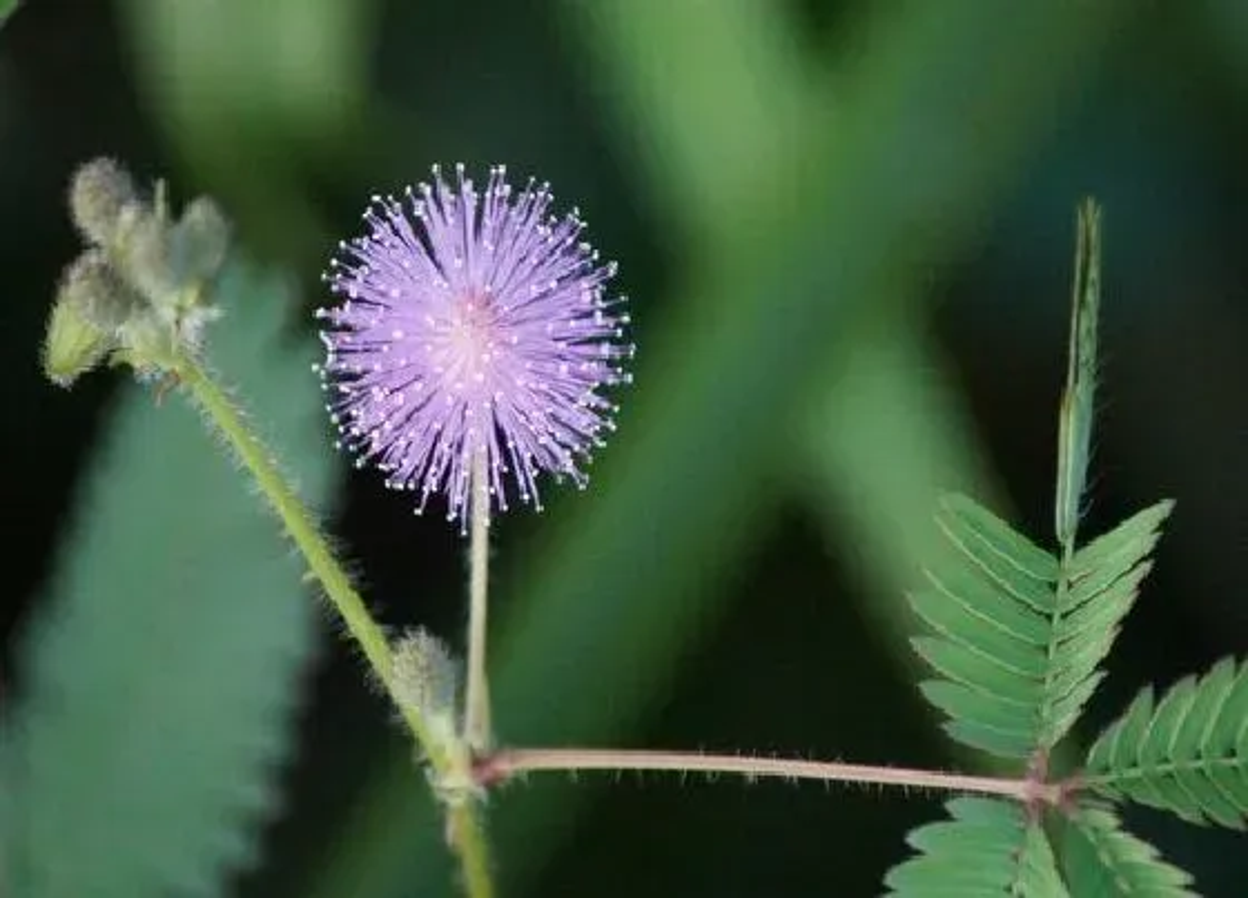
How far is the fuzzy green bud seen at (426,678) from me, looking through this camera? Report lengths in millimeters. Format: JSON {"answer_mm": 185}
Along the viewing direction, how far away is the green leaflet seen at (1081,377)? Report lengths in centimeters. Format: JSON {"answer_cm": 17.1}
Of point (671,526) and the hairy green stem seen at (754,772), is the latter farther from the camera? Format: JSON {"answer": false}
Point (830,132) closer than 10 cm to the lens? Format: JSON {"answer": false}
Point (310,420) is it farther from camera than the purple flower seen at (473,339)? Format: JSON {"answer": true}
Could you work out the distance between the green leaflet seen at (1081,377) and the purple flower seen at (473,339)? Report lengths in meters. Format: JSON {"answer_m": 0.036}
